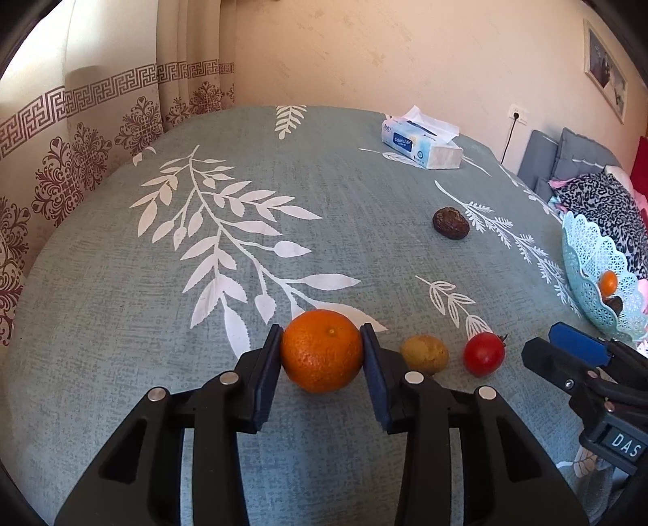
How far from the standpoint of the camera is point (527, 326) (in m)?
0.16

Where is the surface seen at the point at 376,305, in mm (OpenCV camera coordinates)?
(38, 26, 168)

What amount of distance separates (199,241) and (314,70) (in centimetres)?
103.7

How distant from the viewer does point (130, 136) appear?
0.35 m

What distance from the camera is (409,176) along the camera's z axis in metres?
0.31

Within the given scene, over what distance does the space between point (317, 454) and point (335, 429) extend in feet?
0.06

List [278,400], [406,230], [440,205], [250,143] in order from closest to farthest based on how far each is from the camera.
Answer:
[278,400] → [406,230] → [440,205] → [250,143]

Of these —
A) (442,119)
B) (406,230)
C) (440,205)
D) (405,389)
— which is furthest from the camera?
(442,119)

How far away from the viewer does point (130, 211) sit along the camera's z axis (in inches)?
8.12

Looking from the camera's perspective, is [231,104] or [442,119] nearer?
[231,104]

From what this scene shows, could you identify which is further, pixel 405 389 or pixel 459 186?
pixel 459 186

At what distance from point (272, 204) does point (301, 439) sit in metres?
0.21

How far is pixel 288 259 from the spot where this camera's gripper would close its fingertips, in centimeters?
7.6

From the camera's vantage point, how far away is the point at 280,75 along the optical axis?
82.7 centimetres

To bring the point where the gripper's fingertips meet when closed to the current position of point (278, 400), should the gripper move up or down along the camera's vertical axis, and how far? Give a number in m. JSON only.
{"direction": "down", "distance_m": 0.035}

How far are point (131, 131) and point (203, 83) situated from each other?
0.33 meters

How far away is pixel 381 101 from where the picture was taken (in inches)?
36.84

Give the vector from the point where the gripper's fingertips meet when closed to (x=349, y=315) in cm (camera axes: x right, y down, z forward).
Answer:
(1.9, -0.3, 3.0)

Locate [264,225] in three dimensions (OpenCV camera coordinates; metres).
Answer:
(-0.050, -0.037, 0.216)

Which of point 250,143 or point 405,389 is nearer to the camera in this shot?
point 405,389

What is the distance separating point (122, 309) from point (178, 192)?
0.15 meters

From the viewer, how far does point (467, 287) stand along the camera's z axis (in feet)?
0.61

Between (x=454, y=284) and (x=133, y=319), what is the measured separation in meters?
0.25

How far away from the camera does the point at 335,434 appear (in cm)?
10.5

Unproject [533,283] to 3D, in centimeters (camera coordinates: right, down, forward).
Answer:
(22.6, 1.7, 19.5)

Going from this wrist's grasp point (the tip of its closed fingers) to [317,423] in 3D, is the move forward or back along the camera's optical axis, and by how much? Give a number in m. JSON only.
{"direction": "back", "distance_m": 0.021}

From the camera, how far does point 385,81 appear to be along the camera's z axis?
864 millimetres
